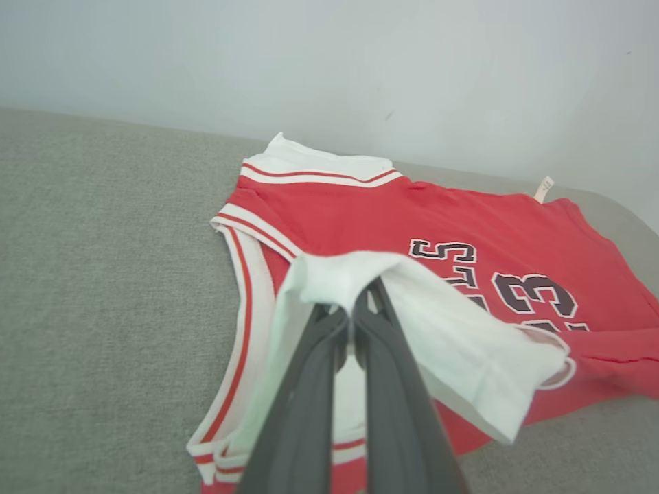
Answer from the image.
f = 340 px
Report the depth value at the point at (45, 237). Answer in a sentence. It's 0.20 m away.
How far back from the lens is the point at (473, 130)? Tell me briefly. 0.59 m.
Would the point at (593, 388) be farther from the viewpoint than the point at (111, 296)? yes
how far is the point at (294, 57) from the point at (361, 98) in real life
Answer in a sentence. The distance is about 0.11 m.
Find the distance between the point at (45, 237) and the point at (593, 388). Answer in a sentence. It comes to 0.39 m.
